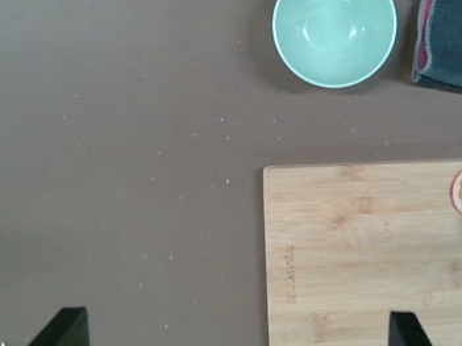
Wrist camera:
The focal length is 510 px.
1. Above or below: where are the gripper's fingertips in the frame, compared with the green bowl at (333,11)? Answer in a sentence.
In the frame, the gripper's fingertips are below the green bowl at (333,11).
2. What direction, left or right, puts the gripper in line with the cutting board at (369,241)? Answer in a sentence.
To bring the tool in line with the cutting board, nudge it right.
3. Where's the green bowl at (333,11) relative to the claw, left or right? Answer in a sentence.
To bring the tool in line with the green bowl, nudge it right.
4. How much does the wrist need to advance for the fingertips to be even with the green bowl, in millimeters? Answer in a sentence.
The green bowl lies ahead of the gripper tips, along the gripper axis, by 380 mm.
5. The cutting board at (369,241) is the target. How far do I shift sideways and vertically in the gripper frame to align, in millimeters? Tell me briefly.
Go 116 mm to the right and 100 mm down.
